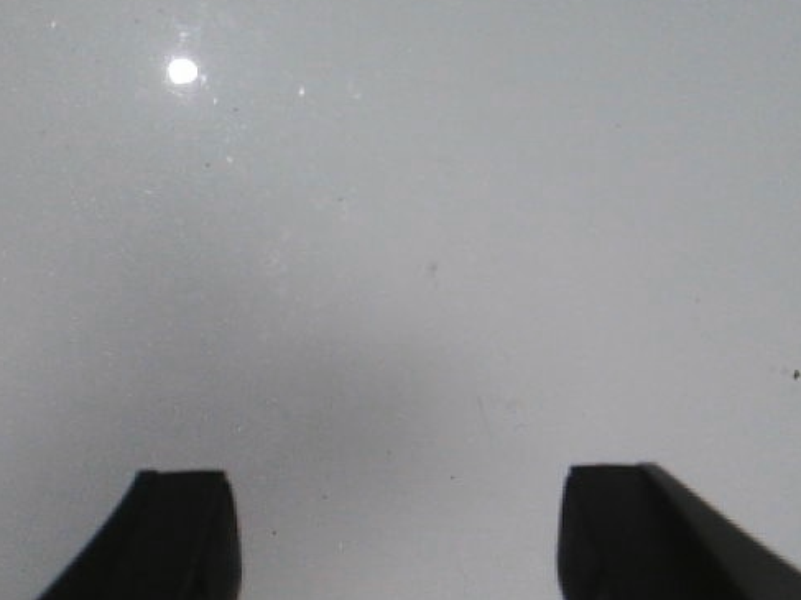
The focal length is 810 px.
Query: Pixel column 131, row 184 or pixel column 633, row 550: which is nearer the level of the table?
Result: pixel column 131, row 184
